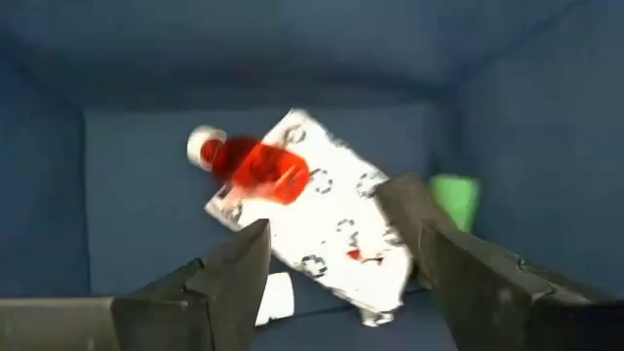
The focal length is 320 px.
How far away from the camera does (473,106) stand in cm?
27.2

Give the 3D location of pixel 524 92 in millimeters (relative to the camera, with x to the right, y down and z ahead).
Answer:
(153, -62, 229)

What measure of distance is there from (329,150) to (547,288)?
211 millimetres

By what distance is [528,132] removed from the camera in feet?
0.737

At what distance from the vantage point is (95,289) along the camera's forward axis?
9.60 inches

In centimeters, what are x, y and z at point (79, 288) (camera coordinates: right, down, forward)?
(-17.3, 8.2, 23.2)

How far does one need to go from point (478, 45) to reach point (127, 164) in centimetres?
29.8

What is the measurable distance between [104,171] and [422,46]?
27.3cm

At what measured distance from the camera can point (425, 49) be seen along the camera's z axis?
0.248 metres

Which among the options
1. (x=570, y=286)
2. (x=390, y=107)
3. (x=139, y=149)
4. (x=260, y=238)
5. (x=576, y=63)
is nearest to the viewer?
(x=570, y=286)

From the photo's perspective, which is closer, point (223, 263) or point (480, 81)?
point (223, 263)

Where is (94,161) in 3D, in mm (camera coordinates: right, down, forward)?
(-179, -13, 256)

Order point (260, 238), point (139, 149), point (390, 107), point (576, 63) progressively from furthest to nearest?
point (390, 107) → point (139, 149) → point (576, 63) → point (260, 238)

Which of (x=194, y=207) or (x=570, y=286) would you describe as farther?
(x=194, y=207)

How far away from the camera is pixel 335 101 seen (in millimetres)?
298

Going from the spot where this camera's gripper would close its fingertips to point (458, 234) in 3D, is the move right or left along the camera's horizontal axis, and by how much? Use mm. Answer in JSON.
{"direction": "right", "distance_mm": 30}

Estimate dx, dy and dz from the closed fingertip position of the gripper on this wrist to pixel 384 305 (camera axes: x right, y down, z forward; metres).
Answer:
(0.044, 0.081, 0.135)

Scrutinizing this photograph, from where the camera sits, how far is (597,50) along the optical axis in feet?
0.615

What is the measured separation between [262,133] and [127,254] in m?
0.150

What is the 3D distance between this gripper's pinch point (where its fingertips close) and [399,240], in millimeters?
166

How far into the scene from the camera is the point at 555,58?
209mm

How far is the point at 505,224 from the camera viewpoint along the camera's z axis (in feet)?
0.789

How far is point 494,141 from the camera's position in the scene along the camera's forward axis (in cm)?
25.1

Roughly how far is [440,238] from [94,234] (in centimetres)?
26.6

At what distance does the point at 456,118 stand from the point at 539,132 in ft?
0.260

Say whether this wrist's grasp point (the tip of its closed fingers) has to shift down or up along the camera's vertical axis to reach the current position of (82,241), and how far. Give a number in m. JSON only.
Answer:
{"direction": "down", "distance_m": 0.031}

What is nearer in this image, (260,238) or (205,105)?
(260,238)
